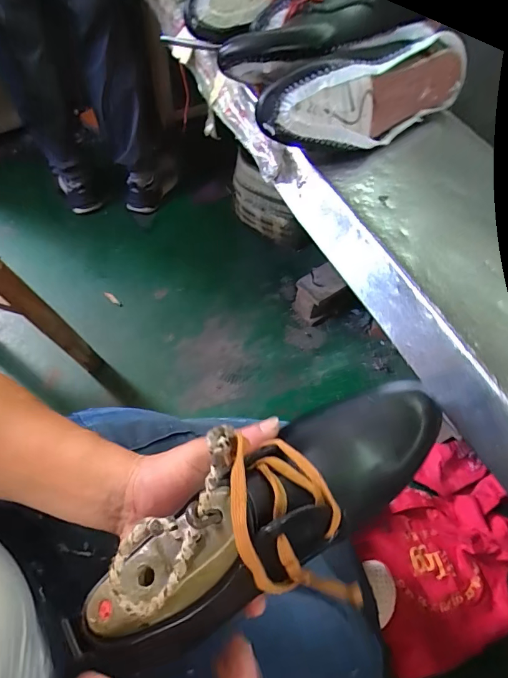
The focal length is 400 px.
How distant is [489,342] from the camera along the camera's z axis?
32.8 cm

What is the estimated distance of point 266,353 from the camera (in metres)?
1.03

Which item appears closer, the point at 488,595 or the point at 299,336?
the point at 488,595

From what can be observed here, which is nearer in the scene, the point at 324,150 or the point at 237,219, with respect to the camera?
the point at 324,150

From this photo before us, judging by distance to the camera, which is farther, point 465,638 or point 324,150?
point 465,638

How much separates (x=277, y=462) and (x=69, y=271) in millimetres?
1175

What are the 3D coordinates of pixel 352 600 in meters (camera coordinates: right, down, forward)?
(0.093, 0.249, 0.379)

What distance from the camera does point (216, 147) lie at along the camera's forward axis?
43.29 inches

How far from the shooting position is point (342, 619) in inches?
14.88

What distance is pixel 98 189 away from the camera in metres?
1.22

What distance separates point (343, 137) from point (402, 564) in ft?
2.69

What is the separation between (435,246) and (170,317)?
84.9cm

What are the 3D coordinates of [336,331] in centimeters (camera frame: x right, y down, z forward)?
(22.7, -2.0, 109.3)

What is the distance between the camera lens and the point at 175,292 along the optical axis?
1147mm

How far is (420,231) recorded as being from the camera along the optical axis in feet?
1.27

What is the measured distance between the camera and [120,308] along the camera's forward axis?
1.16 m

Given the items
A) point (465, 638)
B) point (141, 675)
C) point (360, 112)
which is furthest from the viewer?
point (465, 638)

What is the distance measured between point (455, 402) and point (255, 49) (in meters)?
0.42

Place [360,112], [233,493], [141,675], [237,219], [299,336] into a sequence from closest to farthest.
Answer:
[233,493] → [141,675] → [360,112] → [299,336] → [237,219]

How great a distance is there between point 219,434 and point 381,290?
22.2cm

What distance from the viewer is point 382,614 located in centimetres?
74.6

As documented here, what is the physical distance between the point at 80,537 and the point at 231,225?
1084mm

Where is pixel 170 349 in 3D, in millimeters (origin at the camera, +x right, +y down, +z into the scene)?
(-222, 27, 1052)
